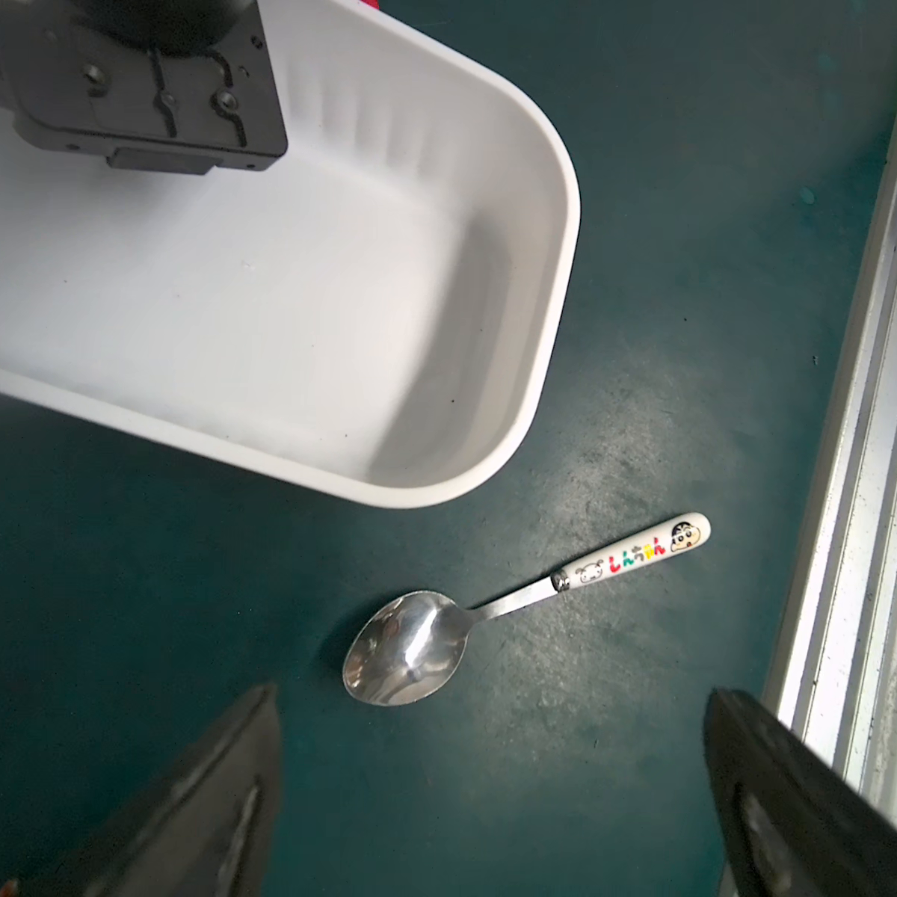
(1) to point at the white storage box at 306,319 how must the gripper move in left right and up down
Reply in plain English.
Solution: 84 millimeters left and 32 millimeters up, then it's aligned.
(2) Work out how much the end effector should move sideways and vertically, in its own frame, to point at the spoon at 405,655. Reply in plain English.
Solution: To center the spoon at 405,655 on the tool axis, the gripper moves 35 millimeters left and 65 millimeters down.
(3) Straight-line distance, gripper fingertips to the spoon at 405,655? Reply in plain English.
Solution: It's 102 millimeters.
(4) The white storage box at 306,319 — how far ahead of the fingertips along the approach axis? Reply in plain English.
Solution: Around 153 millimeters to go.
